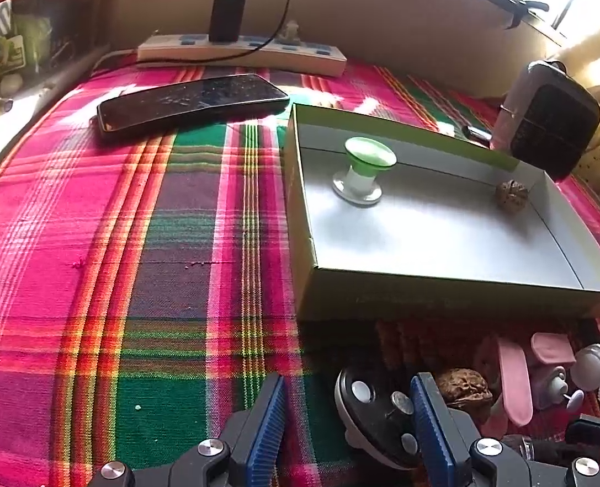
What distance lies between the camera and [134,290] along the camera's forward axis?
14.3cm

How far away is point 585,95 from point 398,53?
1.104 ft

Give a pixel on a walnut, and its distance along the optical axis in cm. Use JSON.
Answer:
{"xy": [513, 194], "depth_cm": 23.3}

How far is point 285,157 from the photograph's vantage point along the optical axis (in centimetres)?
21.4

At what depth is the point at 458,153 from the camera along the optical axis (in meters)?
0.248

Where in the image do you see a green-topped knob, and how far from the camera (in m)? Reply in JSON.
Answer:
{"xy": [364, 169], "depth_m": 0.199}

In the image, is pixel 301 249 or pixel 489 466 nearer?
pixel 489 466

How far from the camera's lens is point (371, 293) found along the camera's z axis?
0.132 meters

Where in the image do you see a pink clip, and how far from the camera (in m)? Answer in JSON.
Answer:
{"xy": [513, 379], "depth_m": 0.116}

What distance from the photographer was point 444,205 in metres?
0.231

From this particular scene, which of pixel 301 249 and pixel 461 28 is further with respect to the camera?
pixel 461 28

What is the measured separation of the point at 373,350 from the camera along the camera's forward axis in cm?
14.2

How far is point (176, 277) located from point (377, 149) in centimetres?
13.7

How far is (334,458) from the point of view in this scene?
0.107 meters

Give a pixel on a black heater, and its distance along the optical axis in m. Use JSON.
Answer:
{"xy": [548, 119], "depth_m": 0.275}

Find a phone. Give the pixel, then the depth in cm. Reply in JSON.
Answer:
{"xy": [194, 103], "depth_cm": 25.2}

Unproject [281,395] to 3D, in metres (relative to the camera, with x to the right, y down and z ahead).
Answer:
(-0.007, 0.051, 0.108)

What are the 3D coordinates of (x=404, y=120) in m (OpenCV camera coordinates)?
(0.107, -0.135, 0.336)

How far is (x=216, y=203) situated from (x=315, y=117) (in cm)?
9.3

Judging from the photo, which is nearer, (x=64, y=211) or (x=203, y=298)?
(x=203, y=298)

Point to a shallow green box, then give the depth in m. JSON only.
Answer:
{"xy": [435, 296], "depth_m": 0.137}

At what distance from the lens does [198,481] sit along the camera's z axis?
61mm

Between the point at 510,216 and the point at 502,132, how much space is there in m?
0.126
